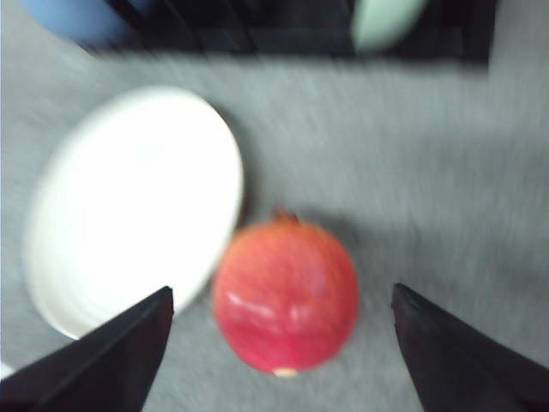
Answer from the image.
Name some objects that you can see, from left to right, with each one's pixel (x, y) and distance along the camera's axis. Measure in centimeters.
1. blue object: [89, 22]; 33.1 cm
2. white oval plate: [144, 196]; 32.3 cm
3. red pomegranate: [285, 293]; 17.7 cm
4. light green object: [377, 25]; 19.9 cm

